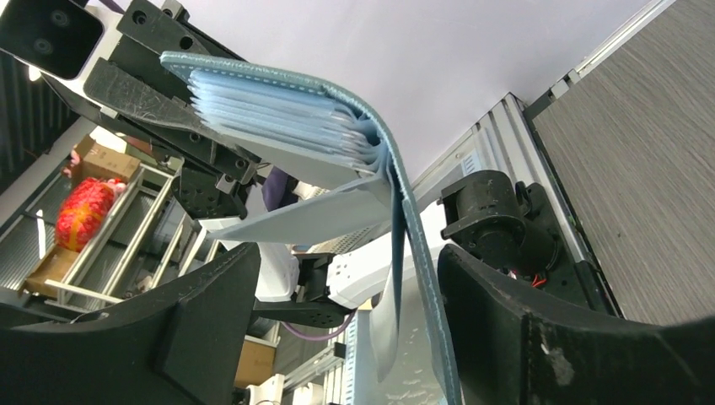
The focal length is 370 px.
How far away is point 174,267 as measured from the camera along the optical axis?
3536 mm

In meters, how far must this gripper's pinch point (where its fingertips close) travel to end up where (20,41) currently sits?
0.19

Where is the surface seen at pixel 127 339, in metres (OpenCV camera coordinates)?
(-0.040, 0.024, 0.064)

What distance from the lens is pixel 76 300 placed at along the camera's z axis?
10.158 ft

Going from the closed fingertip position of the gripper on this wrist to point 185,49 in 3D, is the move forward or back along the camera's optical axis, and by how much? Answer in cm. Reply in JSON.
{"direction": "forward", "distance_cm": 4.2}

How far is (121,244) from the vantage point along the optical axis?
136.64 inches

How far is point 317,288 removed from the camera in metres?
0.49

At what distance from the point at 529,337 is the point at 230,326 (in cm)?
8.8

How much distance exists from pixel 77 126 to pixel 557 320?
482.7 cm

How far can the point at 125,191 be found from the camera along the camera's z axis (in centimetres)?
351.4

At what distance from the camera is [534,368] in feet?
0.24

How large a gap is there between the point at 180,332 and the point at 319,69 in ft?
1.93

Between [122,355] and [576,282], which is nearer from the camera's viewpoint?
[122,355]

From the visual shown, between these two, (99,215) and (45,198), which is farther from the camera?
(45,198)

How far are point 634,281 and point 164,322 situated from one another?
40.5 cm

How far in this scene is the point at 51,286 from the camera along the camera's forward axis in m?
2.89

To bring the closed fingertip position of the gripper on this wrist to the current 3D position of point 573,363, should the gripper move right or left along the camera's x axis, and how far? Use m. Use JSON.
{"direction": "right", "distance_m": 0.039}

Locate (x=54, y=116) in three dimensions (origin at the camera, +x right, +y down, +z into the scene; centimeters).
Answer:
(-289.9, -87.5, 349.9)

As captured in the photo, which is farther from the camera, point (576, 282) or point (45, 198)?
point (45, 198)

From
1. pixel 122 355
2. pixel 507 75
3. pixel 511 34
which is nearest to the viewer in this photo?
pixel 122 355

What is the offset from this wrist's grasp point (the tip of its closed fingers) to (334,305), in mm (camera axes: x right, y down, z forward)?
(-22, 114, 338)

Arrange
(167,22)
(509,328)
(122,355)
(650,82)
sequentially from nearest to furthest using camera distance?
1. (122,355)
2. (509,328)
3. (167,22)
4. (650,82)

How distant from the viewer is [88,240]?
3.13 metres

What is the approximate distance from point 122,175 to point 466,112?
3.76 m

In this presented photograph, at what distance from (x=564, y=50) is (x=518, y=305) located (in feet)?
2.04

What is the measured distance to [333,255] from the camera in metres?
0.51

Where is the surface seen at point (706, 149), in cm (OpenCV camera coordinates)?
(32.5, -5.3, 33.1)
